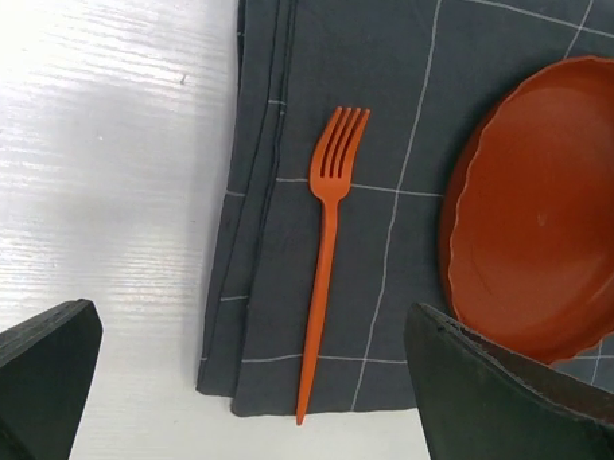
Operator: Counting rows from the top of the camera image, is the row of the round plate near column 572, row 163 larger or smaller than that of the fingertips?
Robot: Smaller
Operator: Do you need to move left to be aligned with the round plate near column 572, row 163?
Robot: No
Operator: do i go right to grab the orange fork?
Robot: Yes
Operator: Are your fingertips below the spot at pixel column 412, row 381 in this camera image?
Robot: No
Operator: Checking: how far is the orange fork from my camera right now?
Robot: About 25.7 centimeters
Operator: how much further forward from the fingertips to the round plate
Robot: About 15.1 centimeters
